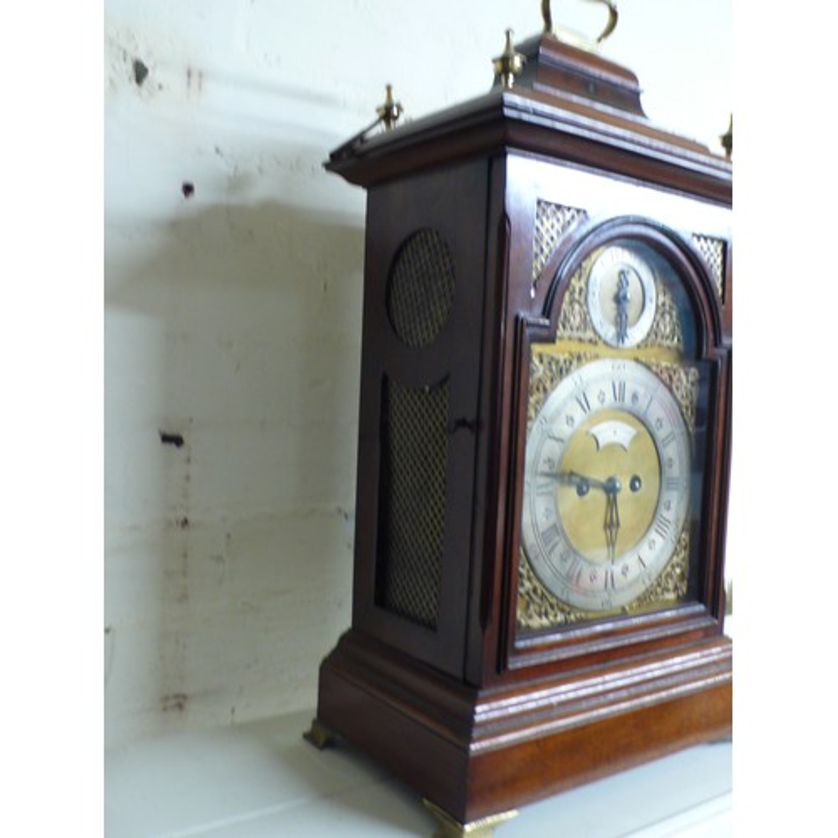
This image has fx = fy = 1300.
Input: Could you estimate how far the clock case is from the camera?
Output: It's 0.798 m away.
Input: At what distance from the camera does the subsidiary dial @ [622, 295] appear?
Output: About 0.854 m.
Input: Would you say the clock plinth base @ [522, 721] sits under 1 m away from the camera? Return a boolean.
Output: True
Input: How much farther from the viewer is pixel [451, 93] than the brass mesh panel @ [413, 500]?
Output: 0.176 m more distance.
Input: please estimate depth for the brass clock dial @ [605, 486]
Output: Roughly 0.853 m from the viewpoint.
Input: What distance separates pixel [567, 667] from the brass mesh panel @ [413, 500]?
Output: About 0.147 m apart.
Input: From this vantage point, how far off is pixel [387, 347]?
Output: Depth: 0.877 m.
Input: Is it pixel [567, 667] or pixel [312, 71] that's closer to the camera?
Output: Pixel [567, 667], I think.
